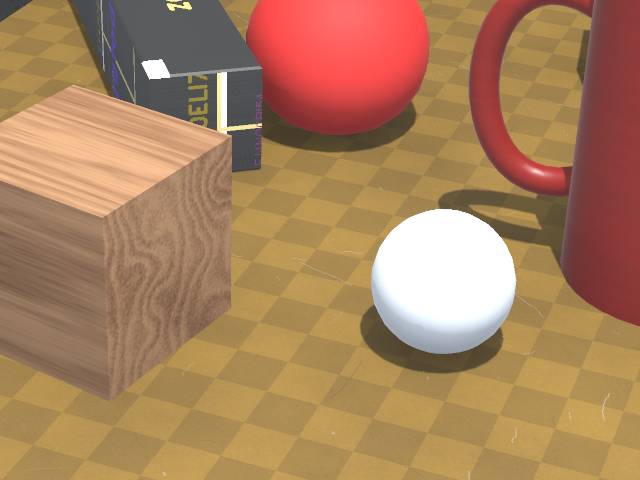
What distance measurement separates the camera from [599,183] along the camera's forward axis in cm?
48.2

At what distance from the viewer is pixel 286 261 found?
0.517m

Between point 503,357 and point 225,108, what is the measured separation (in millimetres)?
145

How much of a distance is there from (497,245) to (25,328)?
0.453ft

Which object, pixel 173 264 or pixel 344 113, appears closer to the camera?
pixel 173 264

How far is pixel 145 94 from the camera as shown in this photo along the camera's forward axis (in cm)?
55.2

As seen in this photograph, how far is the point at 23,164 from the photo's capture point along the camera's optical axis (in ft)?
1.448

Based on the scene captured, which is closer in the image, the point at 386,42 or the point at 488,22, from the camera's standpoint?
the point at 488,22

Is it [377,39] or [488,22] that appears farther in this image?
[377,39]

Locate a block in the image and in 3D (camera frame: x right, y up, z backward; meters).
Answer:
(109, 237), at (-0.056, 0.001, -0.423)

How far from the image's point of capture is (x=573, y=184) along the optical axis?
50.0cm

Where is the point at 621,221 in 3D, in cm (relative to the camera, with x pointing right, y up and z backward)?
(9.1, 0.6, -47.9)

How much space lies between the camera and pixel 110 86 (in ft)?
2.062

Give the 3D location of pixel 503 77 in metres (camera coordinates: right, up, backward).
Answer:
(0.075, 0.067, -0.649)

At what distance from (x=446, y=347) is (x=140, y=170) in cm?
10.2

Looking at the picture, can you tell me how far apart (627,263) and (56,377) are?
17.5cm

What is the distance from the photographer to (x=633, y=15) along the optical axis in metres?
0.450

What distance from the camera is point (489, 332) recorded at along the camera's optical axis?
0.459 m
